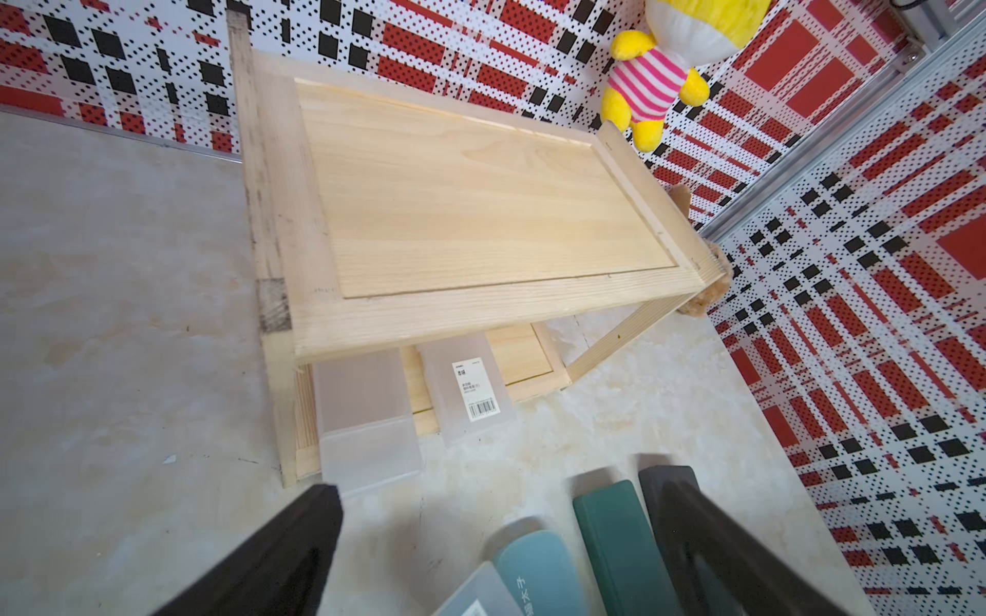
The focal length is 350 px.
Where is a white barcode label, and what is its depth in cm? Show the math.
Pixel: (470, 370)
Opposite edges: (467, 360), (485, 417)
Apparent size = sqrt((485 - 467)^2 + (417 - 360)^2) = 60 px
Physical size: about 5.4 cm
Distance from the camera = focal length * physical size / apparent size = 350 * 5.4 / 60 = 31.5 cm
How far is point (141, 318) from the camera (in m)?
0.288
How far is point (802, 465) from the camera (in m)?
0.628
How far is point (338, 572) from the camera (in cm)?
25.9
